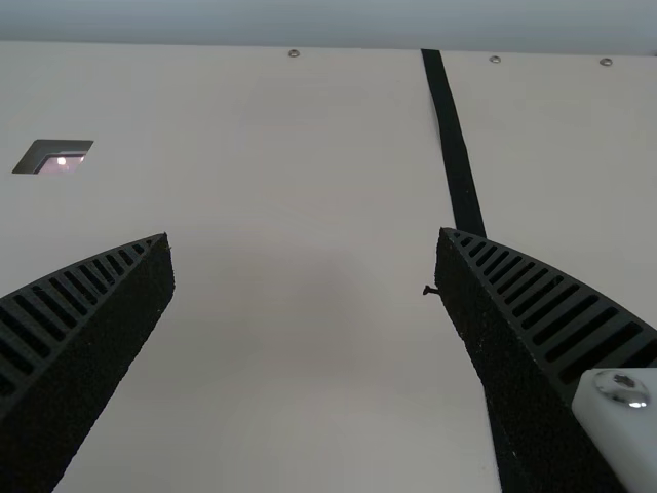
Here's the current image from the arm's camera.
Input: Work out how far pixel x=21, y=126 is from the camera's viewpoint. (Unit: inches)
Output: roughly 17.2 in
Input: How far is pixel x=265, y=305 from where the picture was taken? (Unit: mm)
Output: roughly 308 mm
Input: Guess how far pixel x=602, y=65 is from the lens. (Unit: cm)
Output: roughly 52.0 cm
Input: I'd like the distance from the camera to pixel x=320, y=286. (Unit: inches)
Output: roughly 12.5 in
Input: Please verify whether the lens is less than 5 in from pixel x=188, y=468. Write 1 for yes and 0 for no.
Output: 0
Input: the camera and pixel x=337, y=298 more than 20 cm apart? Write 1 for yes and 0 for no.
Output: 1
